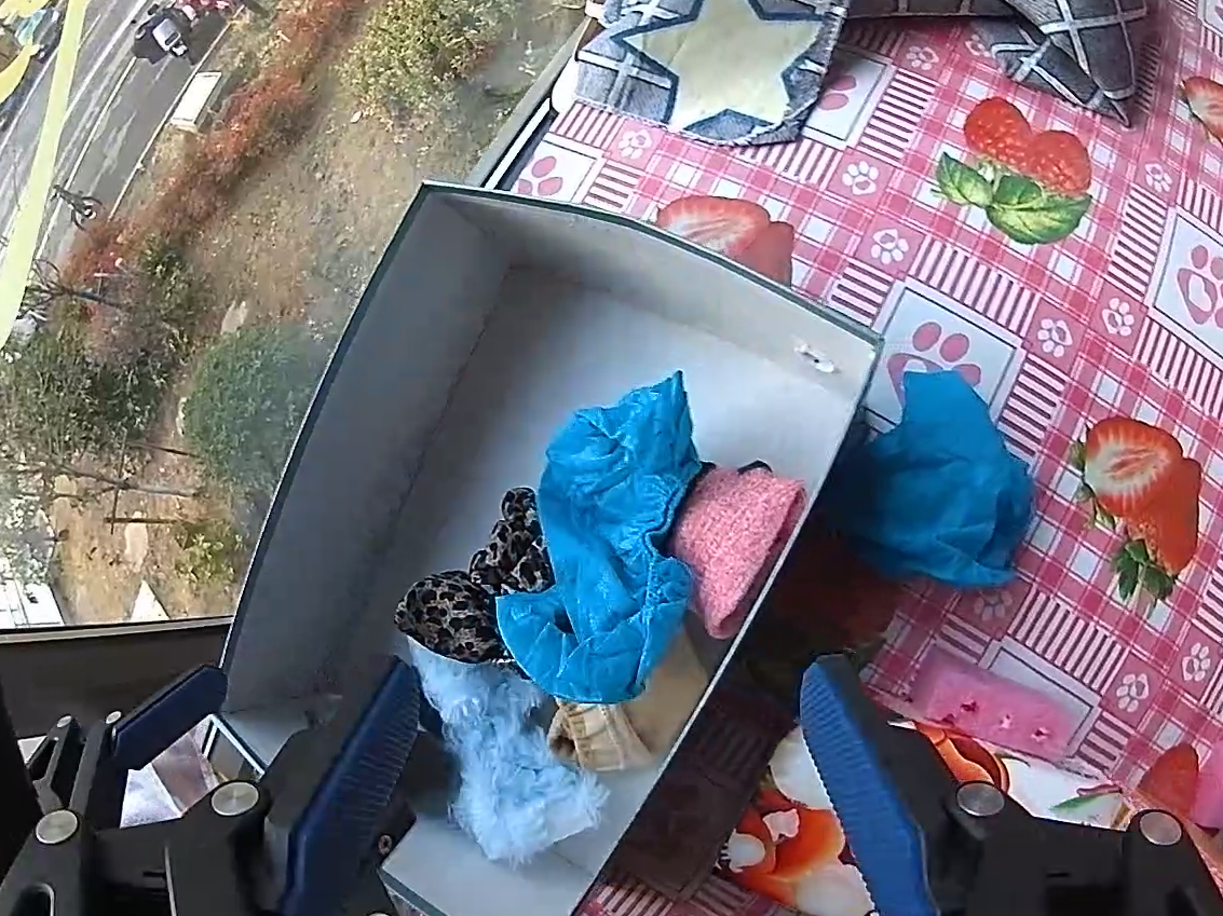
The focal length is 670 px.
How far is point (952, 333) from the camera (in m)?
0.28
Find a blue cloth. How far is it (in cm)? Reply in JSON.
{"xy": [622, 466], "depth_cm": 26.3}
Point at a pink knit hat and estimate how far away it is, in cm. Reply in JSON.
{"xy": [736, 519], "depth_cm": 25.2}
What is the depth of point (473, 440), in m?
0.35
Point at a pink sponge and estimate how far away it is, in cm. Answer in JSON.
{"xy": [957, 695], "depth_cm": 22.8}
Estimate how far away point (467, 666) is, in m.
0.30
